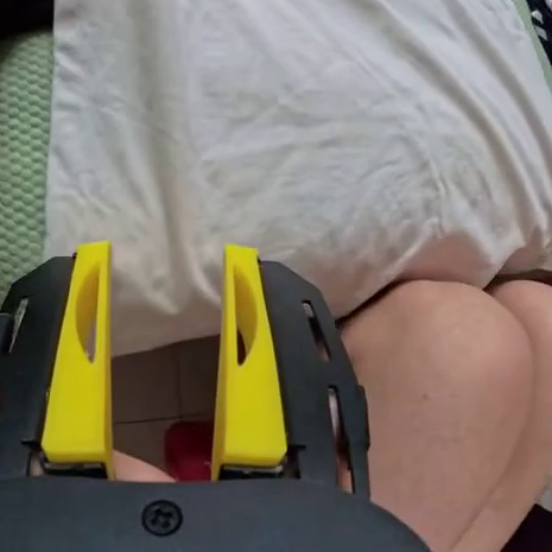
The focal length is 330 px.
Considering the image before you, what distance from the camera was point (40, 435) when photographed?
0.176ft

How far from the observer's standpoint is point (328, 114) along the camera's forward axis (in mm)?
198

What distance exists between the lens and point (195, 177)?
17.3cm

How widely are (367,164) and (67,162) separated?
182 mm

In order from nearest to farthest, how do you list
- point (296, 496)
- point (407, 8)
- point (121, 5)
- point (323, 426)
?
point (296, 496) < point (323, 426) < point (121, 5) < point (407, 8)

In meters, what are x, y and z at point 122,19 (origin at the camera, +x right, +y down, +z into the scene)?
(-0.075, -0.146, 0.139)

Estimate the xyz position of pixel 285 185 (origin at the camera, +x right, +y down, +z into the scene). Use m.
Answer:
(0.007, -0.052, 0.192)

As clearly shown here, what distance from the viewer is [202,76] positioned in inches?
6.61

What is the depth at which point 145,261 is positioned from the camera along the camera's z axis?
169 mm

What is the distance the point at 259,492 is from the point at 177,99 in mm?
181

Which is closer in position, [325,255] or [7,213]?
[7,213]

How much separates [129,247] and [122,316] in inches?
1.63

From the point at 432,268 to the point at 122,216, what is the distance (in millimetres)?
223

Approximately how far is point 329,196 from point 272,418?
6.09 inches

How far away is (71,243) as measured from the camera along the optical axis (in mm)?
151

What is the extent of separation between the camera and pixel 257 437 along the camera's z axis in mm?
70

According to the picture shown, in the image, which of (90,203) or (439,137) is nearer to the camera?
(90,203)

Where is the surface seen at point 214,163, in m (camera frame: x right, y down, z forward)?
(-0.032, -0.063, 0.177)

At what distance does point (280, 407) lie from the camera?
3.02 inches

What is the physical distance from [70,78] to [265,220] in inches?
5.45

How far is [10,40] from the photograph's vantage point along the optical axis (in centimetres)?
12.2

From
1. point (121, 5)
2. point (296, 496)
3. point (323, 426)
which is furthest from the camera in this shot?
point (121, 5)

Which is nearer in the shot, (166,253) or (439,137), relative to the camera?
(166,253)
